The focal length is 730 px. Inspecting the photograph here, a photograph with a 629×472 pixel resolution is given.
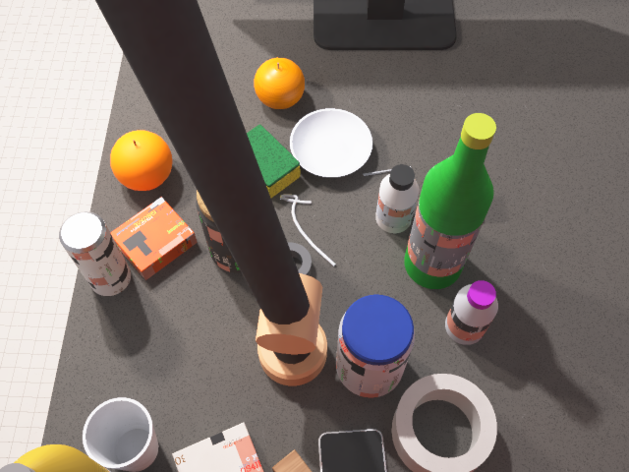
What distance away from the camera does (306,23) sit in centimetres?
113.8

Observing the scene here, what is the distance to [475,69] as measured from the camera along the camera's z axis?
109.6cm

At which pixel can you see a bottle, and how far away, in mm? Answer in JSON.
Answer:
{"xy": [397, 200], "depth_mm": 897}

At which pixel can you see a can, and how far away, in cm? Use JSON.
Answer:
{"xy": [95, 253], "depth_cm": 82.1}

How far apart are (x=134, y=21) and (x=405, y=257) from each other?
624mm

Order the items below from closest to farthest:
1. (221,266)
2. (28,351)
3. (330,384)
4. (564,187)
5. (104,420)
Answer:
(104,420) < (330,384) < (221,266) < (564,187) < (28,351)

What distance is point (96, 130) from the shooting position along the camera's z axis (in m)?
1.981

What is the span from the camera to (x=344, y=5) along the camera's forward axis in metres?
1.142

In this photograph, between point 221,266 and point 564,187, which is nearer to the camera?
point 221,266

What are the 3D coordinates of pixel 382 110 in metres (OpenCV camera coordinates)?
(0.100, -0.183, 1.060)

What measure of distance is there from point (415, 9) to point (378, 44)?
94 millimetres

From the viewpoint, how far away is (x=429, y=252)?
0.848 meters

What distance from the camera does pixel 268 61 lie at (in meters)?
1.024

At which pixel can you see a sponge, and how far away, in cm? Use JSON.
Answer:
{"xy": [273, 160], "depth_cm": 97.8}

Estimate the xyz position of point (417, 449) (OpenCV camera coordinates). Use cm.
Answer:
(11.2, 23.3, 79.2)

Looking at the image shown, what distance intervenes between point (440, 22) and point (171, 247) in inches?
21.65

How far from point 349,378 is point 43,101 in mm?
1536

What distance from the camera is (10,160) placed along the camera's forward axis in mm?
1936

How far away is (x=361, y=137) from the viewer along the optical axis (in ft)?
3.358

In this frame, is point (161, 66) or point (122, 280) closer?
point (161, 66)
